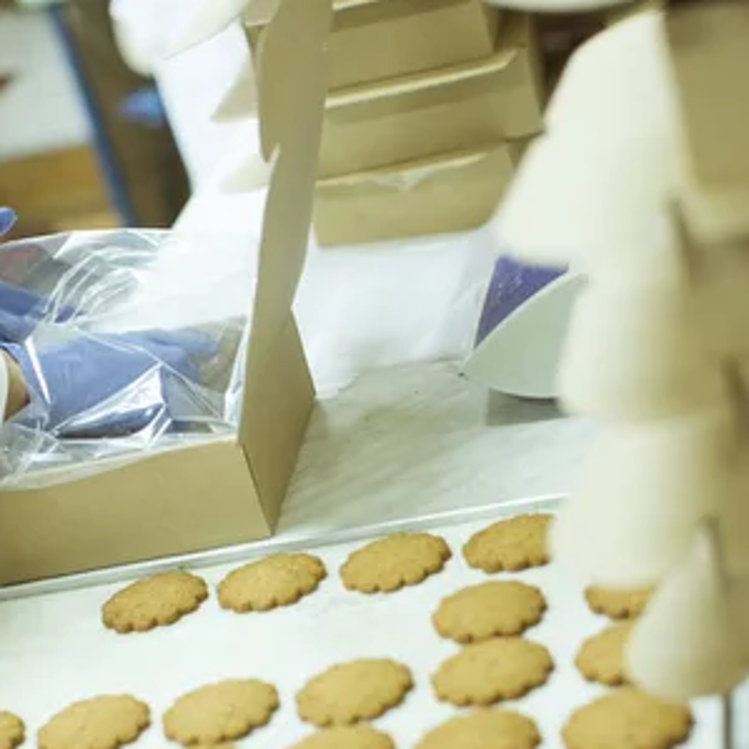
Between the open cardboard box at (437, 108) and the blue glove at (113, 382), the more distant from the lens is the open cardboard box.
The spot at pixel (454, 562) sits 5.4 ft from the camera.
Measured from the camera, the spot at pixel (534, 609) is 5.1 ft away.
The spot at pixel (552, 216) lies at roughly 4.2 ft from the camera.
The spot at pixel (549, 169) lies at roughly 4.2 ft from the camera.
In the real scene, the blue glove at (113, 382) and the open cardboard box at (437, 108) are separated by 1.8 ft, point to point.
